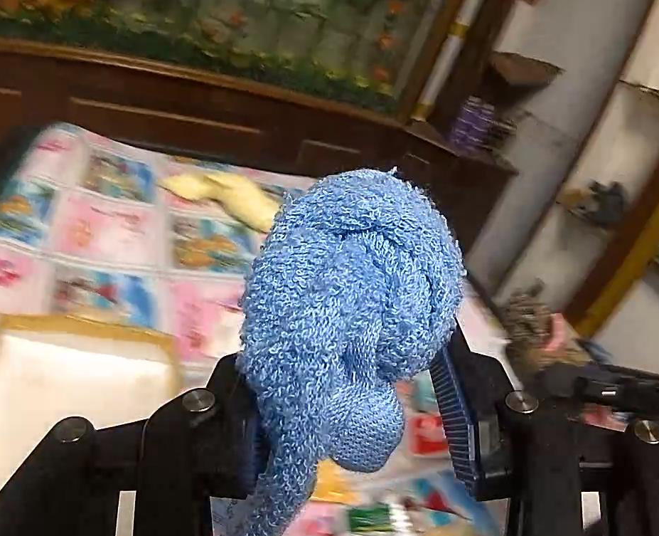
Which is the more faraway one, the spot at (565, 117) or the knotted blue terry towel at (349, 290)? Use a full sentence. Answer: Comparing the spot at (565, 117) with the knotted blue terry towel at (349, 290), the object at greater depth is the spot at (565, 117).
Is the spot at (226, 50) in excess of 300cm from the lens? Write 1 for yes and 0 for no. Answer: 0
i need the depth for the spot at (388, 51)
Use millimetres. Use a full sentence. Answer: The spot at (388, 51) is at a depth of 1548mm.
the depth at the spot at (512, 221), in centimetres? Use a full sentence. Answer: The estimated depth of the spot at (512, 221) from the camera is 190.0cm.
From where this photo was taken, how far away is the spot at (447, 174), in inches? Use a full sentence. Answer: Seen from the camera, the spot at (447, 174) lies at a depth of 68.0in.
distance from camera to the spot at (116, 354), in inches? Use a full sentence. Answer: The range from the camera to the spot at (116, 354) is 15.1in.
